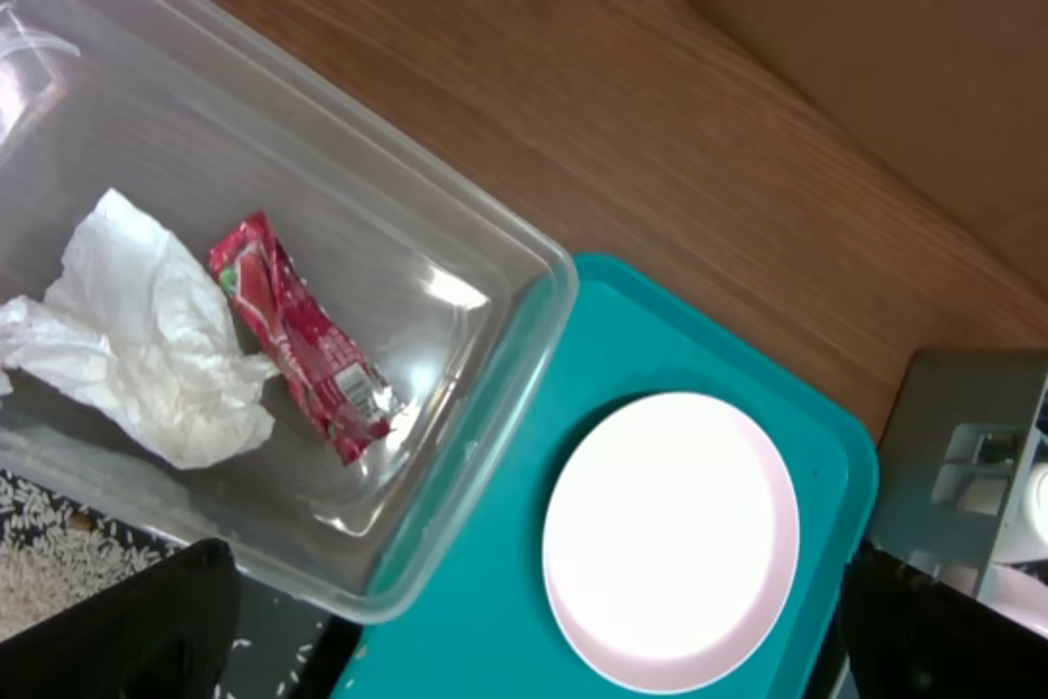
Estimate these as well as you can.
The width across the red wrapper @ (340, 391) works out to 3 cm.
